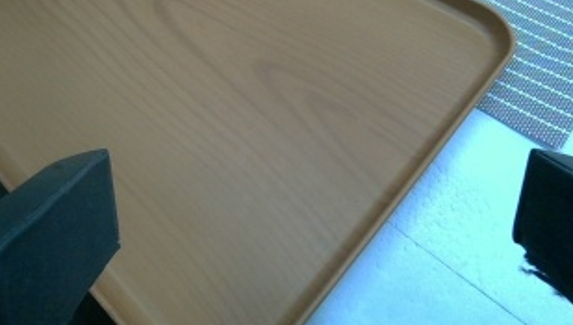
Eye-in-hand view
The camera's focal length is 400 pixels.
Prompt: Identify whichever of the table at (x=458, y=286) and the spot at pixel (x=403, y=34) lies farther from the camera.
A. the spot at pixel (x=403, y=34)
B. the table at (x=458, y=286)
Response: A.

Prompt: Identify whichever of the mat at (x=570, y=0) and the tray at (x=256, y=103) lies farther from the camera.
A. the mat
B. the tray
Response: A.

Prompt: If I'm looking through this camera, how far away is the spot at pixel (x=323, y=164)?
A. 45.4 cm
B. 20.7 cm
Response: B.

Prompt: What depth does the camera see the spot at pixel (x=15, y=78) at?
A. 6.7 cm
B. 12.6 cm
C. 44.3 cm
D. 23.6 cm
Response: D.

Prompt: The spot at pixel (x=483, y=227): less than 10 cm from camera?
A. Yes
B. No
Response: B.

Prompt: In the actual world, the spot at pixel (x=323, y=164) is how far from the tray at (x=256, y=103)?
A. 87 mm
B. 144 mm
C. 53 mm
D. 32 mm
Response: C.

